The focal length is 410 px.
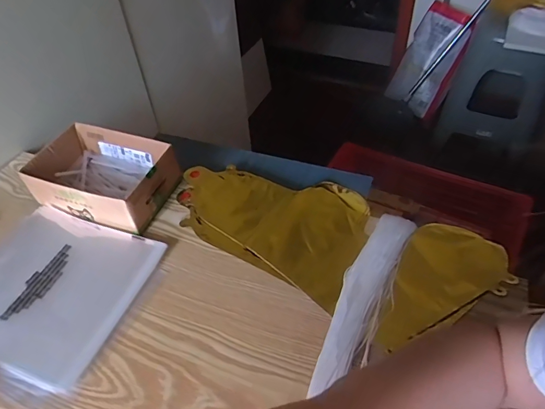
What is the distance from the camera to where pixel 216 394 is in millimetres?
428

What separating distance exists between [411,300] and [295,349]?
0.502 ft

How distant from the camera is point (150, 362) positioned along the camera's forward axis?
455 mm

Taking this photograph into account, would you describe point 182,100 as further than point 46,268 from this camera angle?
Yes

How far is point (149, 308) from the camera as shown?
19.72 inches

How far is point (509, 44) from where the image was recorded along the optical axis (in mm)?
1722

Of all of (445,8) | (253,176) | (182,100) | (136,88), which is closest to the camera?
(253,176)

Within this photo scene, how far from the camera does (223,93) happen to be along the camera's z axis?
1.66 m

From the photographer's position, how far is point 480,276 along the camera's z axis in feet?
1.69

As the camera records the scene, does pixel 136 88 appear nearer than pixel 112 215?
No

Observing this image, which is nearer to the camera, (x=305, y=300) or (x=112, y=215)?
(x=305, y=300)

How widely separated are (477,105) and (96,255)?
6.705 feet

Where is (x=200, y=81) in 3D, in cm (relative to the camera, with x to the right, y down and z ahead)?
(-27.3, -46.4, 155.5)

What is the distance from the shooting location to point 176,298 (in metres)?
0.51

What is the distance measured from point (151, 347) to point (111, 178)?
0.29 meters

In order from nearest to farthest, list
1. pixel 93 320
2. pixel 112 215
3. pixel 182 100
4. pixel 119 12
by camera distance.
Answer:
pixel 93 320, pixel 112 215, pixel 119 12, pixel 182 100

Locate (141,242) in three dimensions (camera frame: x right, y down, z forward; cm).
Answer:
(-17.7, 5.2, 55.5)

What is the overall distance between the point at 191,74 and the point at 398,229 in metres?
1.18

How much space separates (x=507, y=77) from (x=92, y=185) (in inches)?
75.27

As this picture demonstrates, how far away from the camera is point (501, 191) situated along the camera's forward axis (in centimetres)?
102.0

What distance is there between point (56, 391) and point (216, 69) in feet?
4.37

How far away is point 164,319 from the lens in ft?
1.61

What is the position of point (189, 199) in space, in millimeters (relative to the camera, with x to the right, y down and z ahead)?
(-126, -8, 624)
